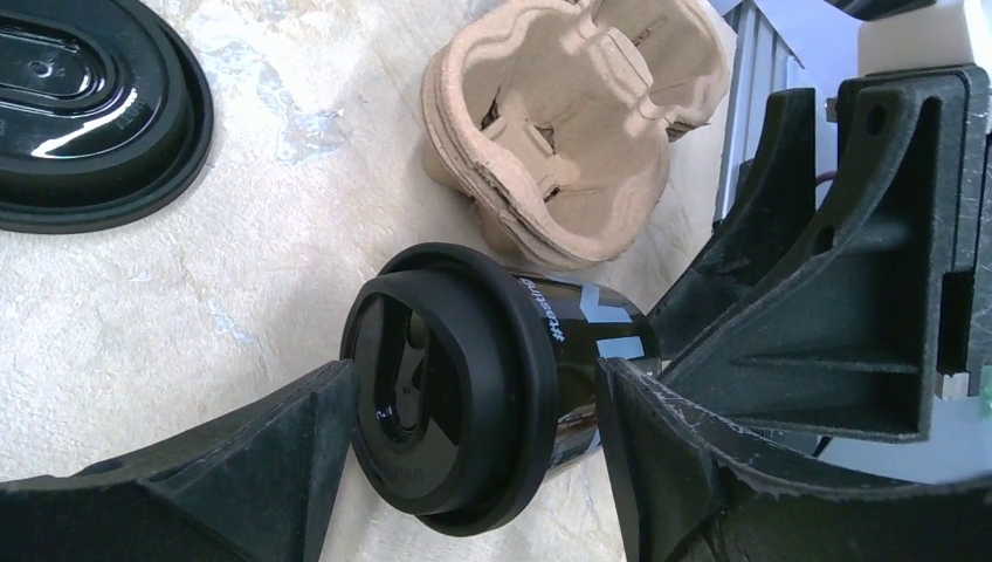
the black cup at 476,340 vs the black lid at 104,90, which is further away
black lid
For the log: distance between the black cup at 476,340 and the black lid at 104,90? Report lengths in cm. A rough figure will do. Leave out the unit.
13
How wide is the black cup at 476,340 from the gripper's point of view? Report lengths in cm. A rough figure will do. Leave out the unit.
8
